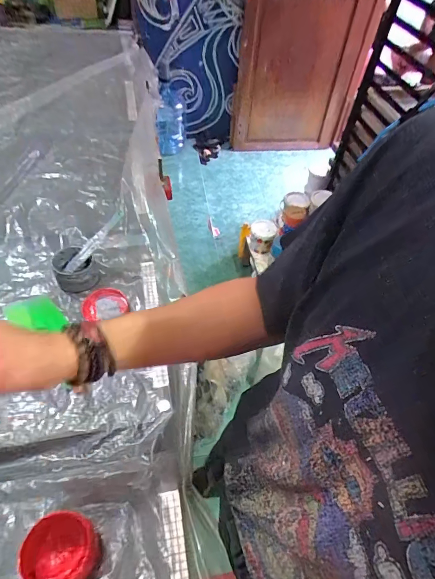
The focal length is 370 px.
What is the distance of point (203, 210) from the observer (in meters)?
2.436

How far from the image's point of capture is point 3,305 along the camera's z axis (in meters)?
0.801

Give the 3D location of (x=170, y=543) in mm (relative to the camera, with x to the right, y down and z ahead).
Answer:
(-68, 371, 532)

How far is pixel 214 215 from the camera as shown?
2465 millimetres

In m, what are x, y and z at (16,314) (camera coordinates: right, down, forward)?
(-0.421, 0.053, 0.787)

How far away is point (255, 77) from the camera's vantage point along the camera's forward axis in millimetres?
2505

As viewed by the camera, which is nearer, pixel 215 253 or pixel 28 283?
pixel 28 283

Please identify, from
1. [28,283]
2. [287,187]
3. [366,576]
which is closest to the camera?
[366,576]

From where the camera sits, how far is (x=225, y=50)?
2418 millimetres

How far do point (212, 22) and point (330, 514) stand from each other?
255.8cm

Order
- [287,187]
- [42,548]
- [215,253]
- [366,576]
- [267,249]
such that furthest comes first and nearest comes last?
[287,187]
[215,253]
[267,249]
[42,548]
[366,576]

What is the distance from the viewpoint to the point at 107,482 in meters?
0.573

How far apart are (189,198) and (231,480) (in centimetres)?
220.0

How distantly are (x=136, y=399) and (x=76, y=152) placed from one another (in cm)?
86.9

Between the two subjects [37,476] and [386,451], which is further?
[37,476]

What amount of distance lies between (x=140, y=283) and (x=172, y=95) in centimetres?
211.9

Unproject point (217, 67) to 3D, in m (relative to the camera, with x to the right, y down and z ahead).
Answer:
(0.000, -1.430, 2.407)

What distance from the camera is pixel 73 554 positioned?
512mm

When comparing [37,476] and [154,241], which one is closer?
[37,476]

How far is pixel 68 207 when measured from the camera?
99.1cm

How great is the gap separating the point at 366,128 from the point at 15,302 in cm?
153.1

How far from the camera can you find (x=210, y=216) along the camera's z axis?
8.055 ft

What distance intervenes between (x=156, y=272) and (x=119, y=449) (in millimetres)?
404
